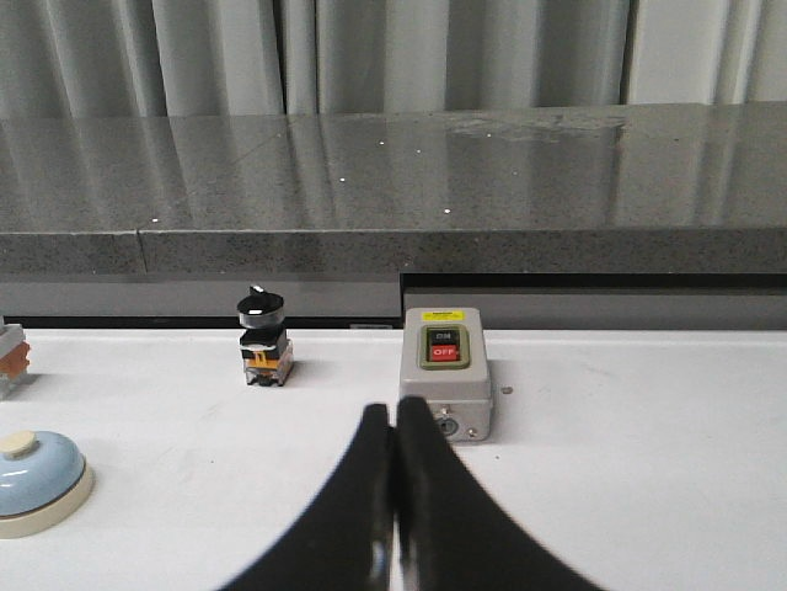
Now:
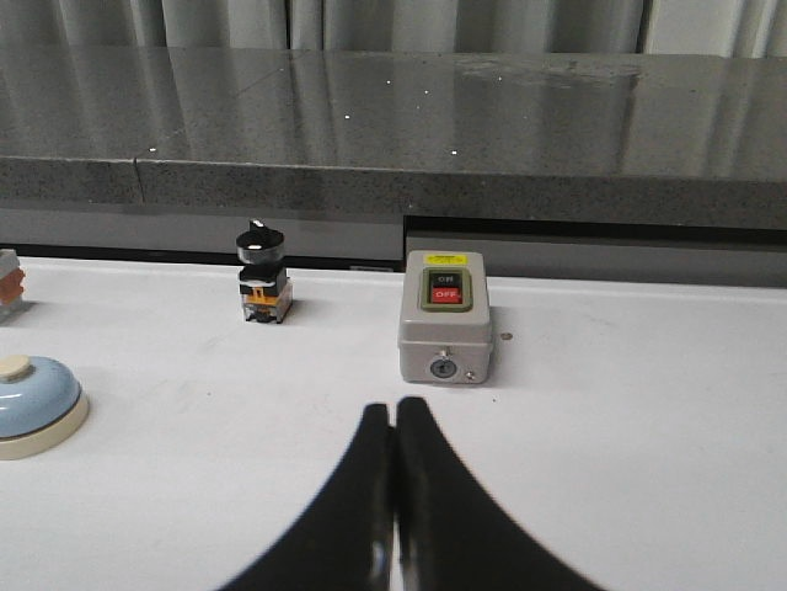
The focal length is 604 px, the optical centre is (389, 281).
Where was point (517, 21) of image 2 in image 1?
[503, 79]
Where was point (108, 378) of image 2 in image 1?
[112, 450]
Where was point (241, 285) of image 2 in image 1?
[243, 349]
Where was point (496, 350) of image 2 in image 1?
[496, 405]
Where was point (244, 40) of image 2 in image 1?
[242, 107]
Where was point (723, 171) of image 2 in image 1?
[710, 219]
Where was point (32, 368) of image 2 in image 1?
[38, 444]
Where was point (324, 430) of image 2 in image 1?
hidden
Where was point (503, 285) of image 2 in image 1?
[502, 338]
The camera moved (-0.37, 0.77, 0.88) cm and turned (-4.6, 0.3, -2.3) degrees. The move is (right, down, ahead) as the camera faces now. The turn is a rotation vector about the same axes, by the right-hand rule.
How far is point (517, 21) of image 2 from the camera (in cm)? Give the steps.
In image 1: (503, 79)
Lens distortion: small
Corrected for the turn = (503, 79) rotated by (4.6, -0.3, 2.3) degrees = (512, 29)
Disparity in y = 29 - 21 = 8 px, too small to triangulate
Depth ≈ 104.5 cm
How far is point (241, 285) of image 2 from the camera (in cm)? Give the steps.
In image 1: (243, 349)
Lens distortion: small
Corrected for the turn = (243, 349) rotated by (4.6, -0.3, 2.3) degrees = (239, 294)
Disparity in y = 294 - 285 = 9 px, too small to triangulate
Depth ≈ 44.7 cm
